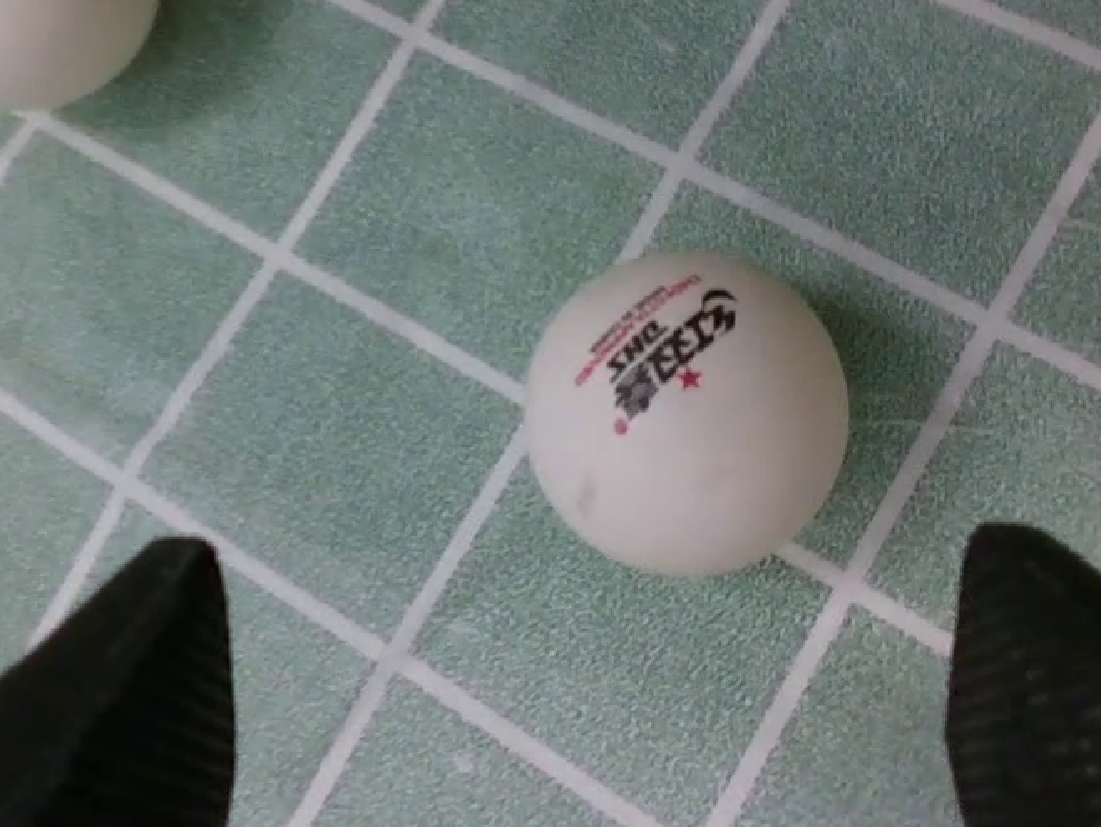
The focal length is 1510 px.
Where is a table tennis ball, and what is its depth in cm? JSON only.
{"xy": [683, 385], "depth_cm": 16.9}
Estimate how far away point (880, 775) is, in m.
0.190
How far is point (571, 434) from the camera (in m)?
0.175
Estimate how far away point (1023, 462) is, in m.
0.197
